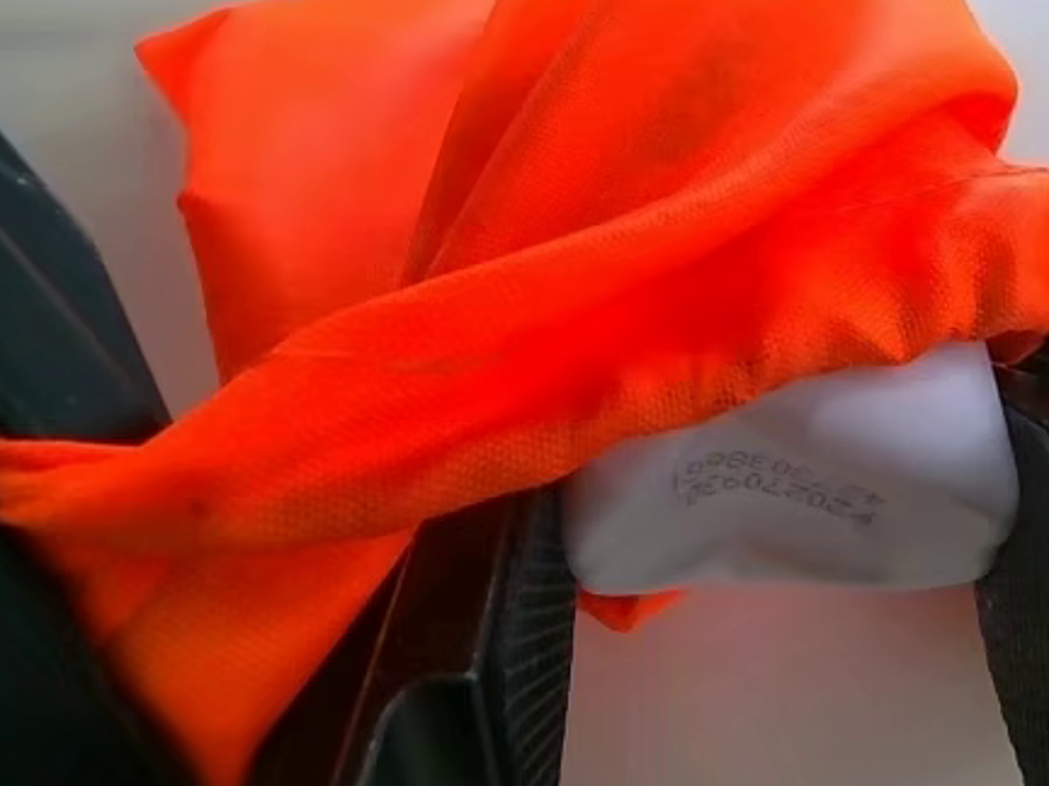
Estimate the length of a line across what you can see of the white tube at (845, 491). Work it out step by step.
Actual span ≈ 3.6 cm
Edge pixels: (568, 555), (1010, 453)
Span in pixels = √((1010 − 568)² + (555 − 453)²) = 454 px
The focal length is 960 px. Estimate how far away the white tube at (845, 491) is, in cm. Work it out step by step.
Depth = focal length × actual span / span in pixels = 960 × 3.6 / 454 = 7.6 cm
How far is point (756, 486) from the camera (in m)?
0.073
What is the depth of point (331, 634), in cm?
6.2
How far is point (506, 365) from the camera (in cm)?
6.3
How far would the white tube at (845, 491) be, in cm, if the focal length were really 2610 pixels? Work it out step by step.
Depth = focal length × actual span / span in pixels = 2610 × 3.6 / 454 = 20.7 cm
